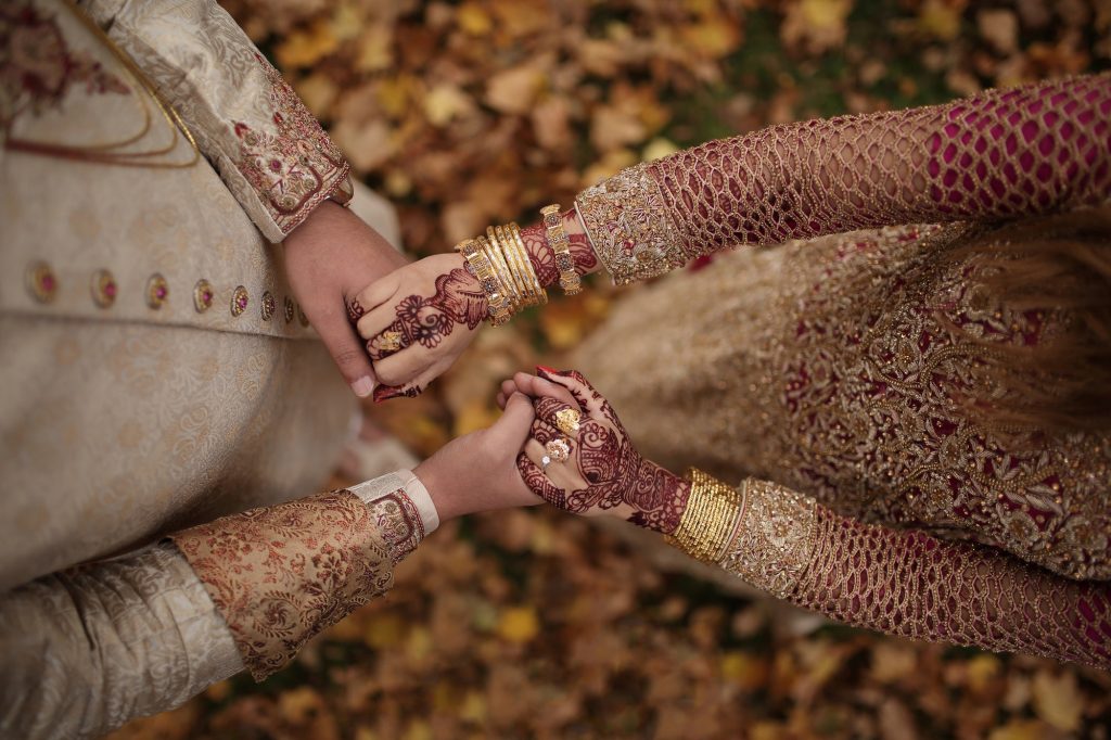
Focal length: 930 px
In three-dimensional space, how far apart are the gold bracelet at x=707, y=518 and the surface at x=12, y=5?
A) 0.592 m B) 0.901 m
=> A
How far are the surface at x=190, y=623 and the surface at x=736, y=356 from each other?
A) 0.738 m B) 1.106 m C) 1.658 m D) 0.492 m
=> D
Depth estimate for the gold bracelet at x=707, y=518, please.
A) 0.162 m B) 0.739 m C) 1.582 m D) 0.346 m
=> B
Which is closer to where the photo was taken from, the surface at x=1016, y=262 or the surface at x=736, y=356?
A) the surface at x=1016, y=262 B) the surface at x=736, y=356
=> A
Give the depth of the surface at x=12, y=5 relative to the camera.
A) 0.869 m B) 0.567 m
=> B
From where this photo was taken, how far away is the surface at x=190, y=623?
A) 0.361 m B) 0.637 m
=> B
